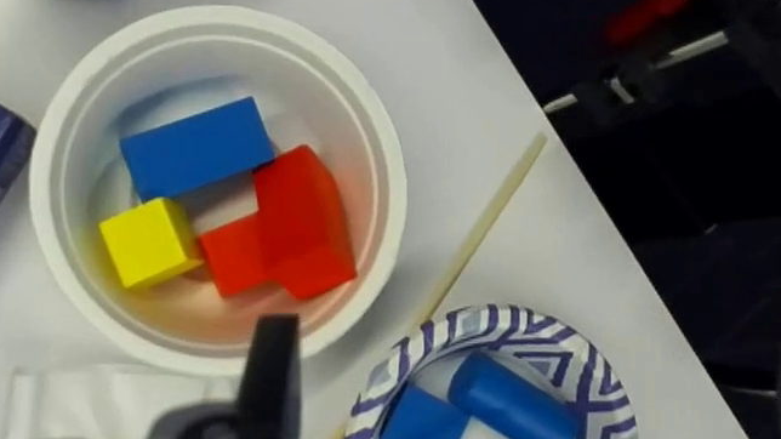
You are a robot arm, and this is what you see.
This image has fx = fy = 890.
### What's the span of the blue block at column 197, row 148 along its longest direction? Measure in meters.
A ruler laid along the blue block at column 197, row 148 would read about 0.062 metres.

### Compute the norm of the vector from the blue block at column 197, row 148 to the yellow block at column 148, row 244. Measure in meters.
Taking depth into account, the blue block at column 197, row 148 and the yellow block at column 148, row 244 are 0.047 metres apart.

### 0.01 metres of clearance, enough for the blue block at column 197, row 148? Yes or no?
no

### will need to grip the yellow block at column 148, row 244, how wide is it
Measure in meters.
The real width of the yellow block at column 148, row 244 is roughly 0.037 metres.

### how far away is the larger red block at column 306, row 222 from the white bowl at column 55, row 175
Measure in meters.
The Euclidean distance from the white bowl at column 55, row 175 to the larger red block at column 306, row 222 measures 0.104 metres.

